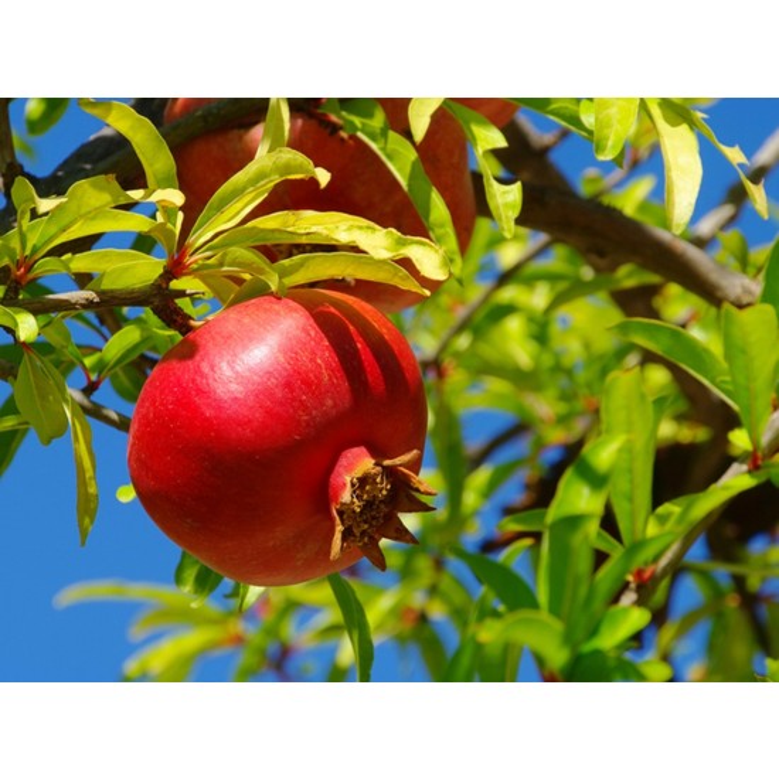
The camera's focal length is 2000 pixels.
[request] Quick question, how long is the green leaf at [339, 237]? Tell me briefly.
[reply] About 69 mm, I think.
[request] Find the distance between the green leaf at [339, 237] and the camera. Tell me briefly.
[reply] 594 mm.
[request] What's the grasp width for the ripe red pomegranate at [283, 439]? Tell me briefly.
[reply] 88 mm wide.
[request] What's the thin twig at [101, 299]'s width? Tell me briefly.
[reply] Somewhere near 5 mm.
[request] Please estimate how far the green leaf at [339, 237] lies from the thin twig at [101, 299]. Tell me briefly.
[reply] About 73 mm apart.
